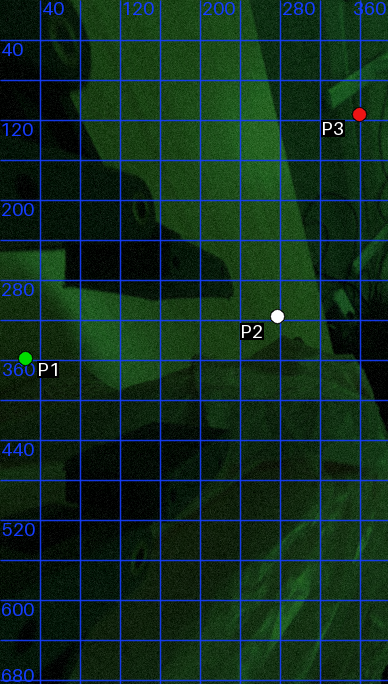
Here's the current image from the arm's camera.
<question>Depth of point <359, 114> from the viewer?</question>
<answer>5.2 ft, roughly.</answer>
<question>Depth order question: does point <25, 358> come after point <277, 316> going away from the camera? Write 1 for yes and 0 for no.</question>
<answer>0</answer>
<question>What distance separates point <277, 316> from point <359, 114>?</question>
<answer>It comes to 5.0 ft.</answer>
